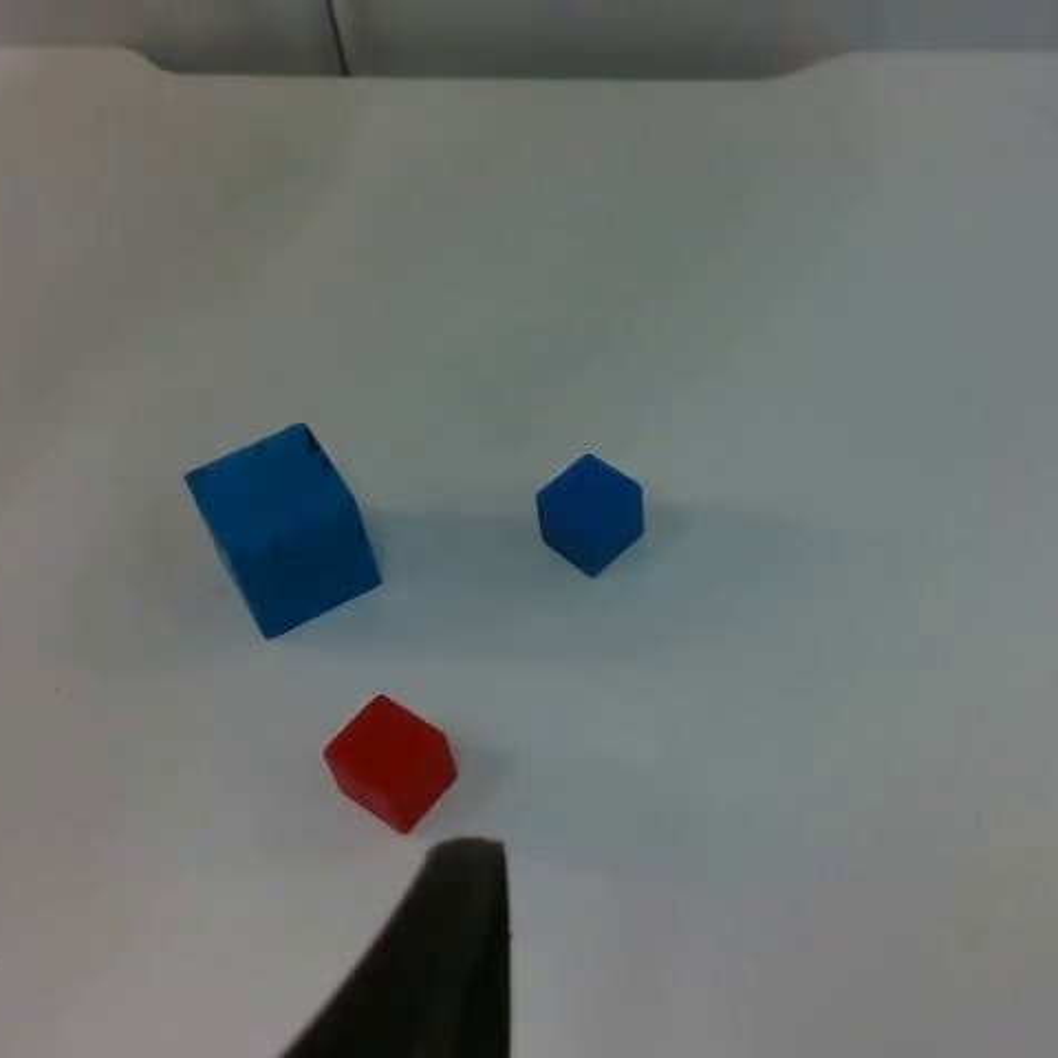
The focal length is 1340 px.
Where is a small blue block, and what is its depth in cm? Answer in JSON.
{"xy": [281, 512], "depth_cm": 47.6}
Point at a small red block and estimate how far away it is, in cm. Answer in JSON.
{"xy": [393, 761], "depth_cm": 43.3}
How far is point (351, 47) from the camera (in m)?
0.779
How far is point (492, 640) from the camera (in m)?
0.494
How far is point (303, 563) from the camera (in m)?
0.485
